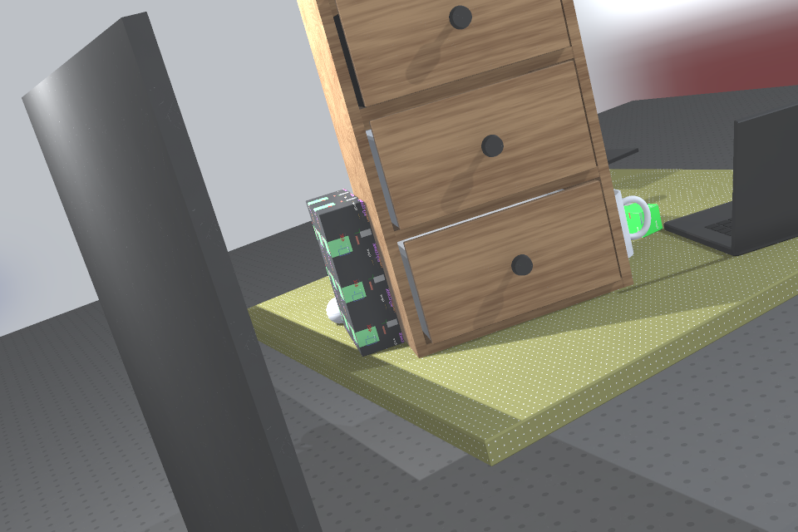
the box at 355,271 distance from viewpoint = 46.0 inches
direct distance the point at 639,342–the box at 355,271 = 15.3 inches
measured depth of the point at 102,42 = 29.1 inches
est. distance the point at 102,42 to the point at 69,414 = 117.5 inches
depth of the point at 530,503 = 76.0 inches
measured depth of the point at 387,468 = 89.3 inches
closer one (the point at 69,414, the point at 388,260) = the point at 388,260
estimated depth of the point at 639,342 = 39.0 inches
